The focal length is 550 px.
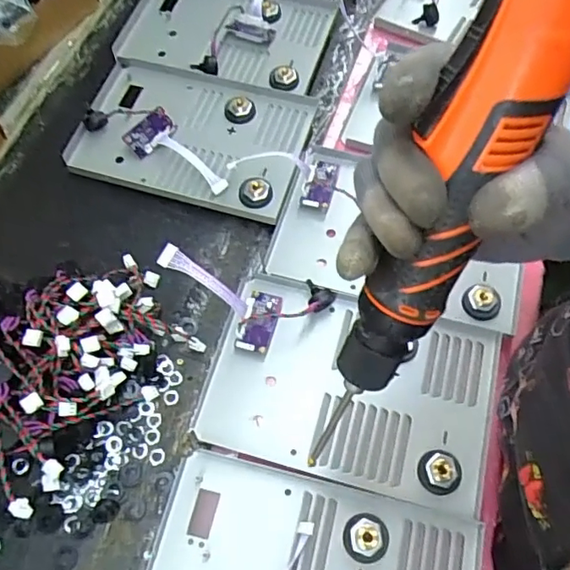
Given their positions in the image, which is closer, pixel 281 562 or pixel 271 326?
pixel 281 562

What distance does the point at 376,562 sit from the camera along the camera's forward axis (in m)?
0.47

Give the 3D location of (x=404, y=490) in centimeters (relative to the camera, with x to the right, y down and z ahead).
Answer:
(10.6, 18.2, 49.0)

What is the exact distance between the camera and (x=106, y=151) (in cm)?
63.2

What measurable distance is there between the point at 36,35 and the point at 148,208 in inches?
10.24

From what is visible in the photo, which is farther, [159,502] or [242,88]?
[242,88]

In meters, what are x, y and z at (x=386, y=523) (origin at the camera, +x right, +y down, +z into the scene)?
(0.088, 0.207, 0.479)

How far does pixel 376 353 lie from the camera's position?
0.911 feet

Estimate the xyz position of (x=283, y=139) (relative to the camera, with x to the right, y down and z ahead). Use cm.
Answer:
(-0.2, -17.9, 67.6)

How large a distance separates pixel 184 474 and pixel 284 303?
0.19 meters

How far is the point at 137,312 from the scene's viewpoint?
1.697ft

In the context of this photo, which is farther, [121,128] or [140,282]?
[121,128]

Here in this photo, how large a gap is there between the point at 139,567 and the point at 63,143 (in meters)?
0.46

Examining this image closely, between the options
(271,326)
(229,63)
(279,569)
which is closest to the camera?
(279,569)

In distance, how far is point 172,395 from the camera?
535 millimetres

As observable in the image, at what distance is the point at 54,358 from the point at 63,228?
17.1 cm

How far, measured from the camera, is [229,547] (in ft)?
1.55

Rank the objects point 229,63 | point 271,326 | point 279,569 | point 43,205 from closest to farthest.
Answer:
point 279,569 → point 271,326 → point 43,205 → point 229,63

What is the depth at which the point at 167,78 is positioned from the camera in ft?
2.20

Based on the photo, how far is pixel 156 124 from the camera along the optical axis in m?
0.63

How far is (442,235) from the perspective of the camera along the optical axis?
0.776 feet

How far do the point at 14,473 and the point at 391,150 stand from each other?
446 mm

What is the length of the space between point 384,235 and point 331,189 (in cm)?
39.2
